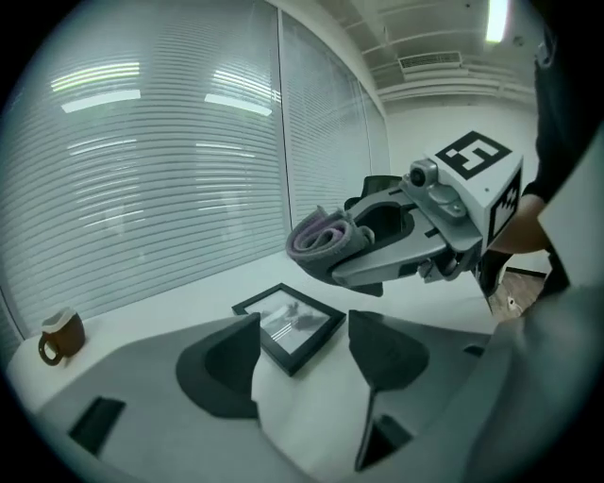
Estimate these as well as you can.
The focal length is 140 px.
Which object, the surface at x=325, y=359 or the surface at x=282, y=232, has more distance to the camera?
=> surface at x=282, y=232
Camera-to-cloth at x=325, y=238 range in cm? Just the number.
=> 11.0
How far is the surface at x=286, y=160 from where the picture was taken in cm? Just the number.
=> 50.8
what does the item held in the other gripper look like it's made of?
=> It looks like soft fabric.
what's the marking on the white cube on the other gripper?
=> black and white square fiducial-style tags
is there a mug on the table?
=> yes, a brown one
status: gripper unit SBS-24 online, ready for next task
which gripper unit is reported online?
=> The unit online is SBS-24.
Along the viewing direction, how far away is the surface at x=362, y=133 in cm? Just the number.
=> 102.4
